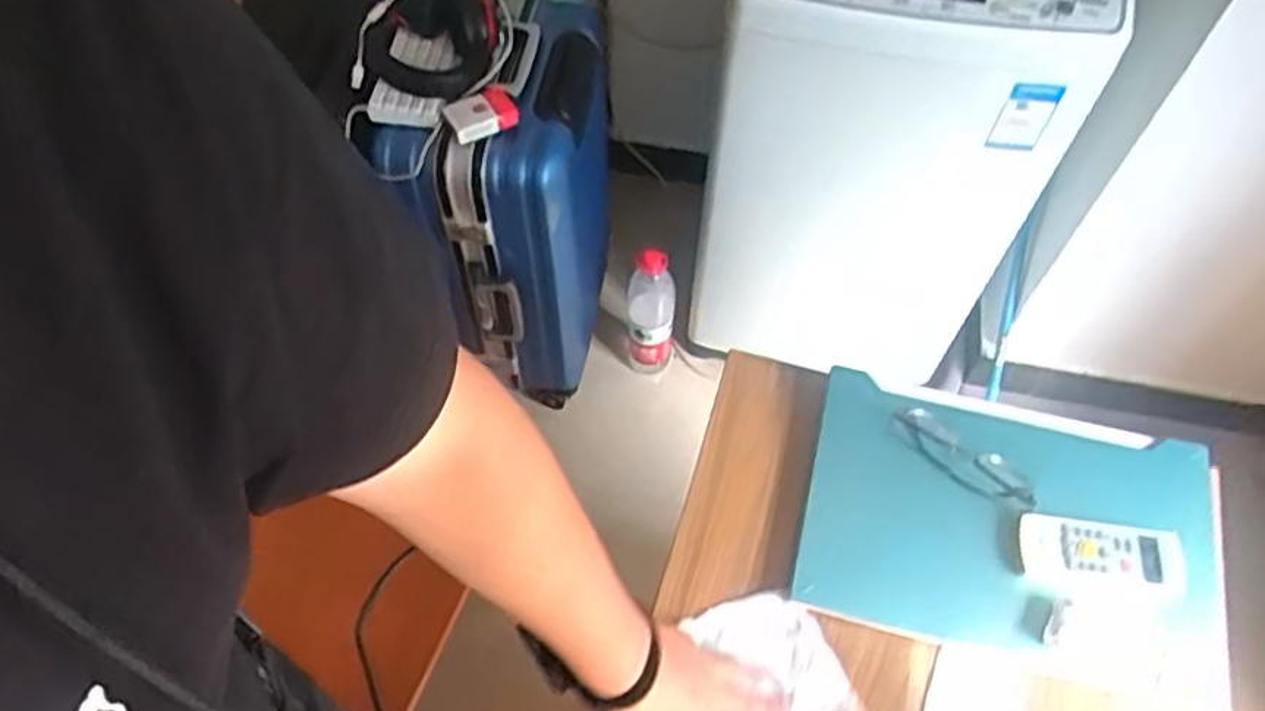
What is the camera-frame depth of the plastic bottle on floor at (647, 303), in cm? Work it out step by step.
Edges: (651, 248), (650, 374)
Real size across the view ≈ 24.4 cm
Apparent size = √((651 - 650)² + (374 - 248)²) = 126 px
Focal length ≈ 850 px
Distance from the camera = focal length × real size / apparent size = 850 × 24.4 / 126 = 164.6 cm
